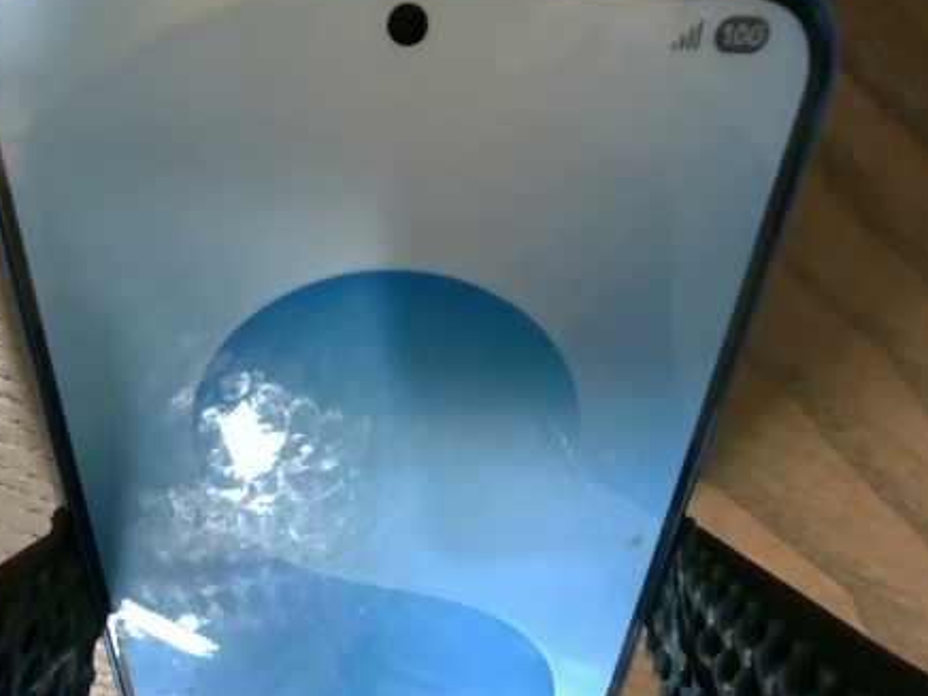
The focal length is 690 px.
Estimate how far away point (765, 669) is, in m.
0.069
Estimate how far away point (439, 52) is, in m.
0.062
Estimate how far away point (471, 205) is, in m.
0.068
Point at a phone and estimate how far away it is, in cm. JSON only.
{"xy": [388, 181], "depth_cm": 6.7}
